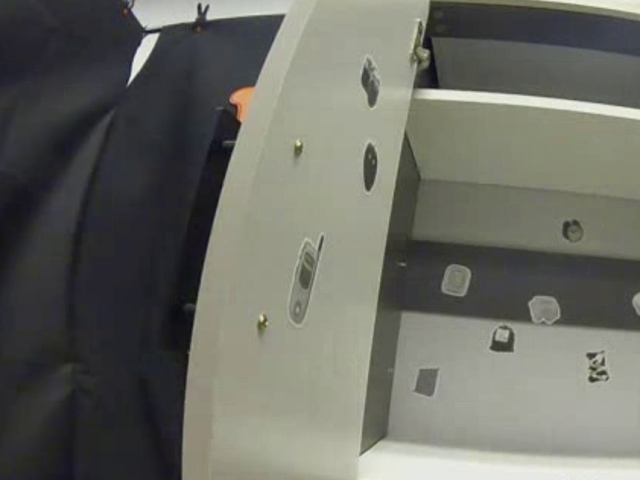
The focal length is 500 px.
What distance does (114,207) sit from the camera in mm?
1104

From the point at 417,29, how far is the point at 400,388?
58.4 cm

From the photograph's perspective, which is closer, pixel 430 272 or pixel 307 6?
pixel 307 6

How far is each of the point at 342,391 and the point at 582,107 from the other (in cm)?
42.2

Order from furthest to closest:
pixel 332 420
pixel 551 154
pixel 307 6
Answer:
pixel 551 154, pixel 332 420, pixel 307 6

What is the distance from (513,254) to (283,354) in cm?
55.0

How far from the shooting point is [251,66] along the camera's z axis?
1.243 m

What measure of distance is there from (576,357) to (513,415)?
143 mm

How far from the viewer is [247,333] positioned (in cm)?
22.0

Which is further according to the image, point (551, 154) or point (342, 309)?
point (551, 154)

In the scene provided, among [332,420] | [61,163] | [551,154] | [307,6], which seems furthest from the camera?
[61,163]

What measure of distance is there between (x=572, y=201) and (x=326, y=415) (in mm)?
579

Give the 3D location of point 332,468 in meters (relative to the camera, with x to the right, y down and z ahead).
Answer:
(0.000, 0.198, 0.338)

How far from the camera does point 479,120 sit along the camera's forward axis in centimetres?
55.2

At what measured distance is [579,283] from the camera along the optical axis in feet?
2.178

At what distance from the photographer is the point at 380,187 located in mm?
446

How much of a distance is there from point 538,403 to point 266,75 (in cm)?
66.0

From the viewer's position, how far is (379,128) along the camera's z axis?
421 millimetres

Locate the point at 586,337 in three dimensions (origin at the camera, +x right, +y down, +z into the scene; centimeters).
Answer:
(39.9, 16.9, 64.3)

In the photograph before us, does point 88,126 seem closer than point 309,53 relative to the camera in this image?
No

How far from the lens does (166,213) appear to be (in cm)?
118.6

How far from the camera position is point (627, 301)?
2.077 feet

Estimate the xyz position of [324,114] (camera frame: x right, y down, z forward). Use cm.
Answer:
(0.0, -8.8, 29.5)
